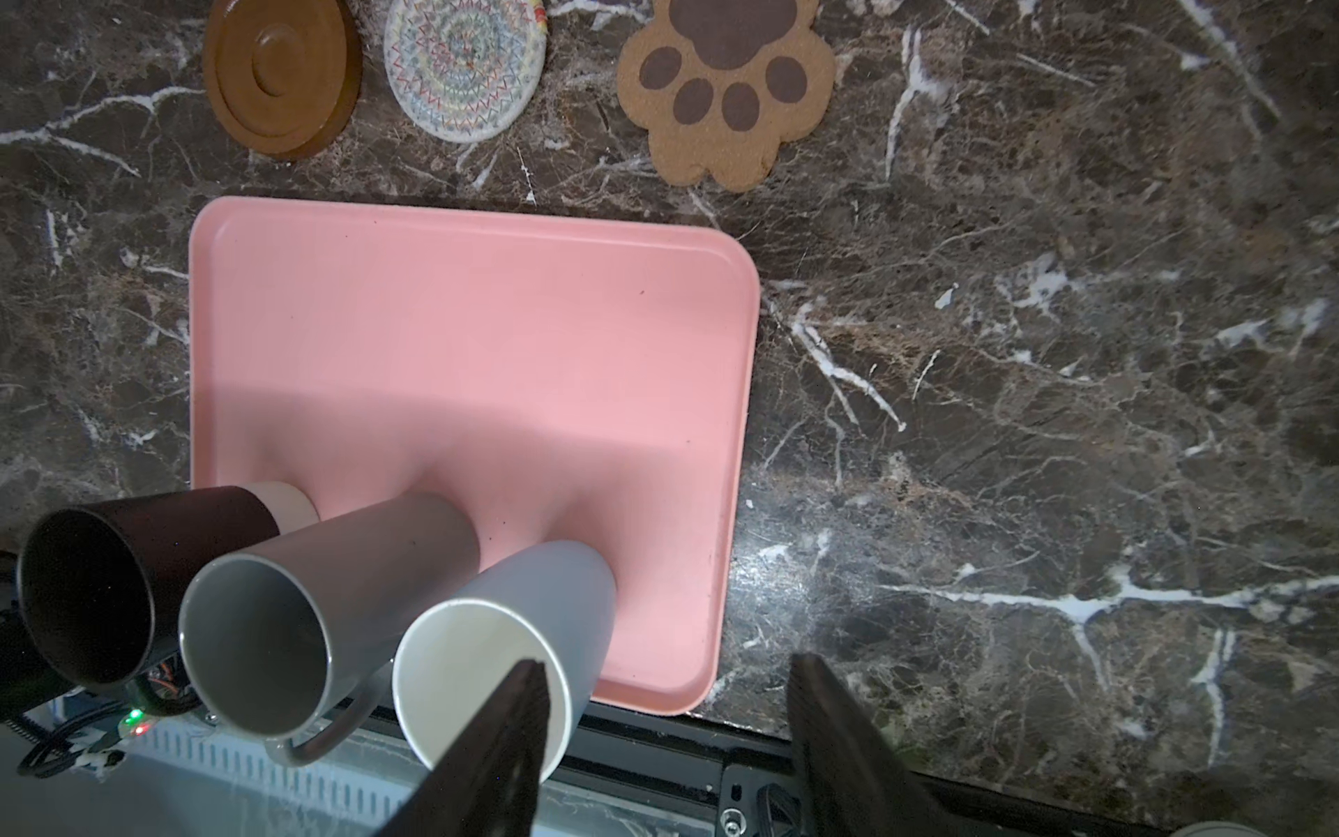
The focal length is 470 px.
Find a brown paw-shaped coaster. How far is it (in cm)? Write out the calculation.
Position in the image: (727, 71)
Edges: (618, 95), (830, 95)
Size in the image = 830 - 618 = 212 px
Actual size ≈ 11.6 cm
Depth = focal length * actual size / size in the image = 470 * 11.6 / 212 = 25.7 cm
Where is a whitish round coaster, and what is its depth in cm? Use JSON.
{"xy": [462, 47], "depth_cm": 27.9}
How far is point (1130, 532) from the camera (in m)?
0.246
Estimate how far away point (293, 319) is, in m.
0.319
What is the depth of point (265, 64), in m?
0.303
